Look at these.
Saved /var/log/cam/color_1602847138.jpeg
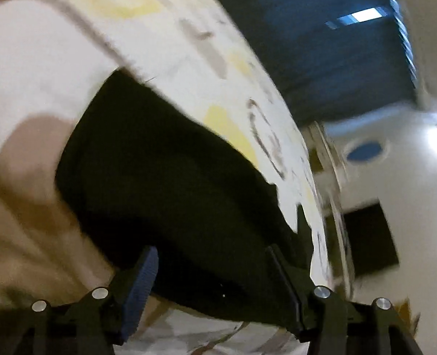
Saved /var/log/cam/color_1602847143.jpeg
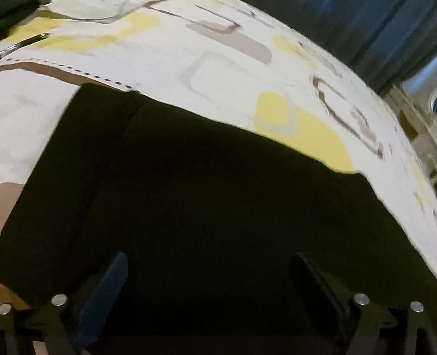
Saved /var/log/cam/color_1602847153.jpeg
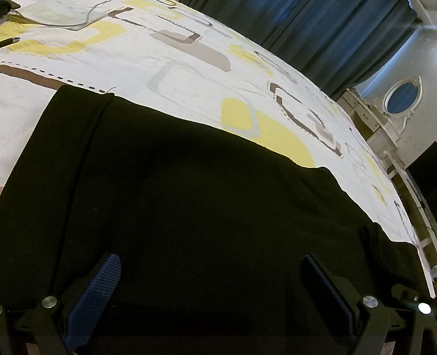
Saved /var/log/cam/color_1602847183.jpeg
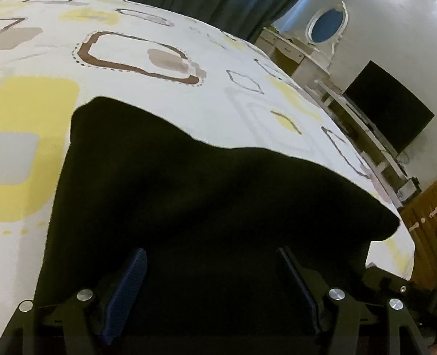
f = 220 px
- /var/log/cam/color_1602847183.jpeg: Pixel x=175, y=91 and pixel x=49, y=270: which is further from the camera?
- pixel x=175, y=91
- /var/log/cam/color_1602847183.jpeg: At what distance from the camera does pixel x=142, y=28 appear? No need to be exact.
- about 546 mm
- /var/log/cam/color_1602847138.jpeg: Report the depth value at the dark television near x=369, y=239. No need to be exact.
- about 1848 mm
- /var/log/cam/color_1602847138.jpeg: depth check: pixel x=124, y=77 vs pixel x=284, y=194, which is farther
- pixel x=284, y=194
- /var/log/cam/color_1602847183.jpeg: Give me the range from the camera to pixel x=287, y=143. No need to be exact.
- about 412 mm
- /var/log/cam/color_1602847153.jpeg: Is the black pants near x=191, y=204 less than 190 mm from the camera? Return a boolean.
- true
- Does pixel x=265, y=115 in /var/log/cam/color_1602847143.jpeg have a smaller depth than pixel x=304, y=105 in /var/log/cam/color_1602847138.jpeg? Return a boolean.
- true
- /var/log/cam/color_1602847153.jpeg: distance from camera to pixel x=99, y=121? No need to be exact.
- about 125 mm
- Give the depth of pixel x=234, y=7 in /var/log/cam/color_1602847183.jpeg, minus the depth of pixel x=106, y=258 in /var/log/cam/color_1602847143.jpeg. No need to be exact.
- 2272 mm
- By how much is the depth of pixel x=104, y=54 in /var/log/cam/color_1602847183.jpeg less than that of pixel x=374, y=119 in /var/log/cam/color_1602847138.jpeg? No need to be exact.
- 2725 mm
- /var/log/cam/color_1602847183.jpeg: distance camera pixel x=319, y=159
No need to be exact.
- about 455 mm
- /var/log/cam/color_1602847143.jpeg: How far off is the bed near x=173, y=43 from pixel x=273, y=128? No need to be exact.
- about 207 mm
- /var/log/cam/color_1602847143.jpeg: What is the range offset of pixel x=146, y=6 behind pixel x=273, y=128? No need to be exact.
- about 133 mm
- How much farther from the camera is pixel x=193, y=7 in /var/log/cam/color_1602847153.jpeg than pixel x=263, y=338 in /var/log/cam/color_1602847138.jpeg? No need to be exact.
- 1965 mm
